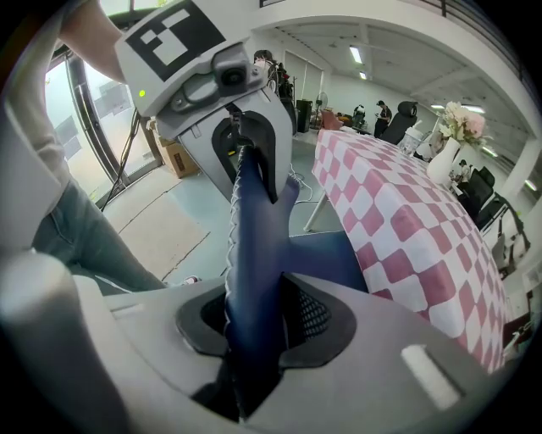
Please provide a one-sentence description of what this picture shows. A gripper holds a dark blue item beside a table with a checked cloth, while a second gripper bearing a black-and-white marker grasps the same item and a person stands at the left.
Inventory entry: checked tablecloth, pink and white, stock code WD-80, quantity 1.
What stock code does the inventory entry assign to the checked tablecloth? The stock code is WD-80.
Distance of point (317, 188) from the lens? Approximately 1379 millimetres.
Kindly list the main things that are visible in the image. Grippers, dark blue item, checked tablecloth, vase of flowers, chairs, cardboard box, people.
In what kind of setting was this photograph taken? A large indoor workspace or office.
